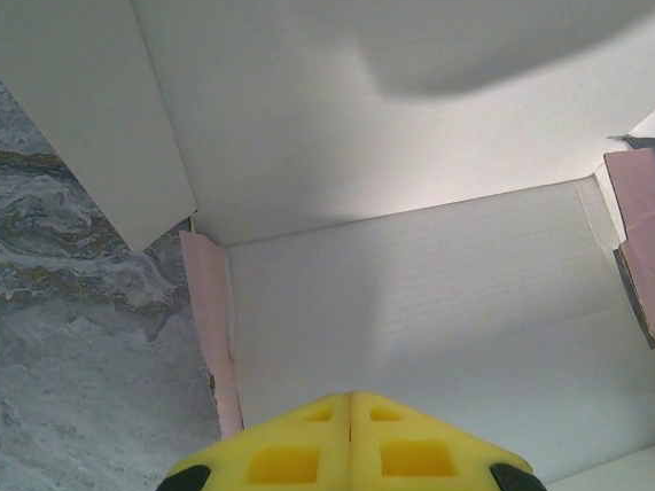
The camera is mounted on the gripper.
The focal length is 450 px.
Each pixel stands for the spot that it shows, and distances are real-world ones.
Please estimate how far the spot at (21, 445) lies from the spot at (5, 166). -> 10.9 centimeters
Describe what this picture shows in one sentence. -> A yellow gripper is seen above an open, empty cardboard box with a white inside and pinkish side flaps, resting on a grey marbled surface.
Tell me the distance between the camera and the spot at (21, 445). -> 16.4 centimeters
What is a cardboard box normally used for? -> Storing or packing things
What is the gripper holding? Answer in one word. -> Nothing
